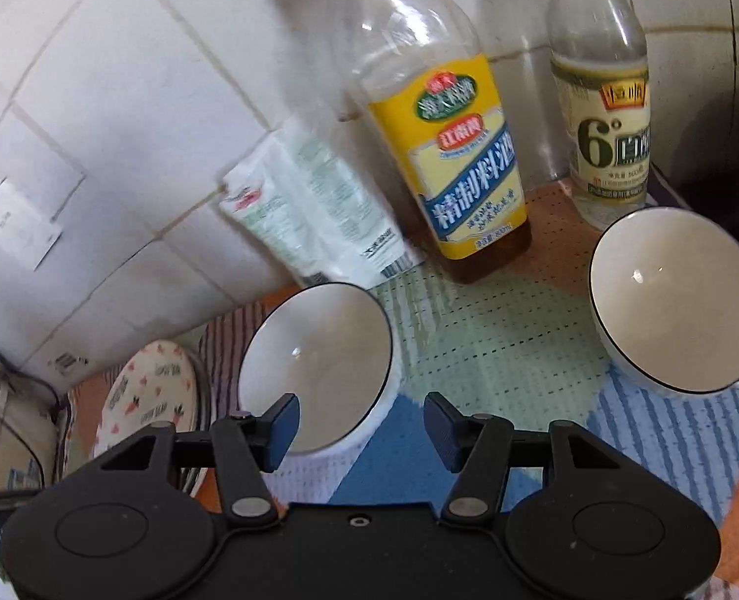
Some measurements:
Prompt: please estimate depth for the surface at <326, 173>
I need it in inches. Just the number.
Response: 9.6

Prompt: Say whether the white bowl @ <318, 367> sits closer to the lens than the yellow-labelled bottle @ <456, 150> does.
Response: no

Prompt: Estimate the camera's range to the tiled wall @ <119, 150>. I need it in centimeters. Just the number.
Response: 22.1

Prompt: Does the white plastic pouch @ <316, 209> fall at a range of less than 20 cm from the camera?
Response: no

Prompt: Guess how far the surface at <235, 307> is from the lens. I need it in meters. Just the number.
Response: 0.389

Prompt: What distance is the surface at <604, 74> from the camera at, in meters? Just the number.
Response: 0.145

